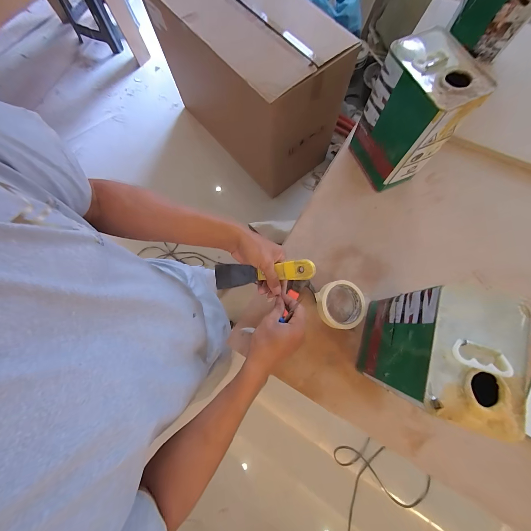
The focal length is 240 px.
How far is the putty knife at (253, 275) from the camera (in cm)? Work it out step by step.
Opposite edges: (215, 277), (315, 271)
Real size across the view ≈ 18.4 cm
Apparent size = √((315 - 215)² + (277 - 271)²) = 100 px
Depth = focal length · real size / apparent size = 240 · 18.4 / 100 = 44.2 cm
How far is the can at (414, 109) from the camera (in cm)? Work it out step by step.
Opposite edges: (464, 47), (357, 162)
Real size across the view ≈ 31.9 cm
Apparent size = √((464 - 357)² + (162 - 47)²) = 157 px
Depth = focal length · real size / apparent size = 240 · 31.9 / 157 = 48.8 cm
